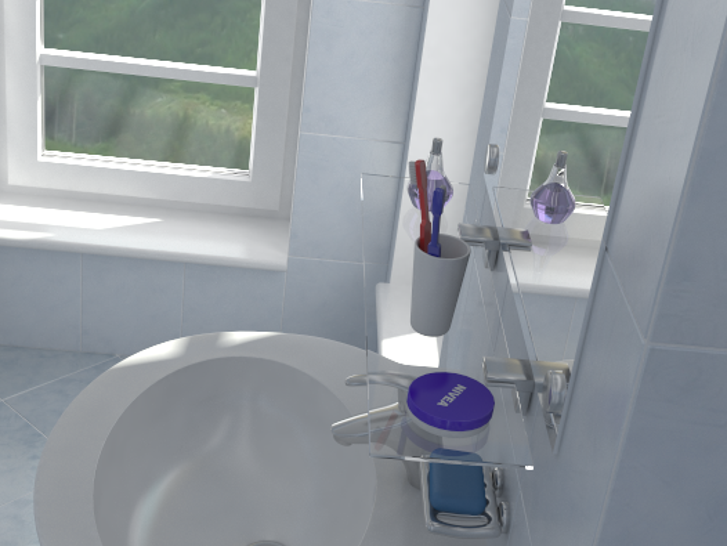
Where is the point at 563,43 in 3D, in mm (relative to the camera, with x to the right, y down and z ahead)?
(200, -230, 1219)

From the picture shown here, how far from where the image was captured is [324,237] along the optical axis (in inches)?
120

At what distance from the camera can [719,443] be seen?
0.92 metres

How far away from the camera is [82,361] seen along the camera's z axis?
3.15 meters

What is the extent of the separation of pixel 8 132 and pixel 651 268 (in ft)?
8.22

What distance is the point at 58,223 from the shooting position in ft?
10.1

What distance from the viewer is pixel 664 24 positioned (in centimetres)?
90

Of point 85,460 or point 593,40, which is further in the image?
point 85,460

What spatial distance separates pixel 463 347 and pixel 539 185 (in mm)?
186

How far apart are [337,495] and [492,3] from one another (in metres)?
1.41

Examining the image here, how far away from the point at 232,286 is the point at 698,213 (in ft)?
7.71

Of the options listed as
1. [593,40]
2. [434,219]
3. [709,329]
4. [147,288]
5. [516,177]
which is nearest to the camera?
[709,329]

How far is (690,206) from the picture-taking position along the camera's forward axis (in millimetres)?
822

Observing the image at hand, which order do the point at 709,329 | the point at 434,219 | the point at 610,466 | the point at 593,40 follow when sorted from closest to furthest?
the point at 709,329 < the point at 610,466 < the point at 593,40 < the point at 434,219

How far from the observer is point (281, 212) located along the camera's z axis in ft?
10.6

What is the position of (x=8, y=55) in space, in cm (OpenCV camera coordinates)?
(-86, -53, 301)

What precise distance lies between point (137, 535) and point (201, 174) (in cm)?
174

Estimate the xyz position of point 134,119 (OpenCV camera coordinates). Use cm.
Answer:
(-57, -39, 311)

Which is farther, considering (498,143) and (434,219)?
(498,143)

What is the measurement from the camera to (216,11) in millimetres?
2975

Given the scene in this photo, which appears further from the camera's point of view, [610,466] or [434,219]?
[434,219]

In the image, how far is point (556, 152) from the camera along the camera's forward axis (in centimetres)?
120

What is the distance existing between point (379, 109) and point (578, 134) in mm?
1791
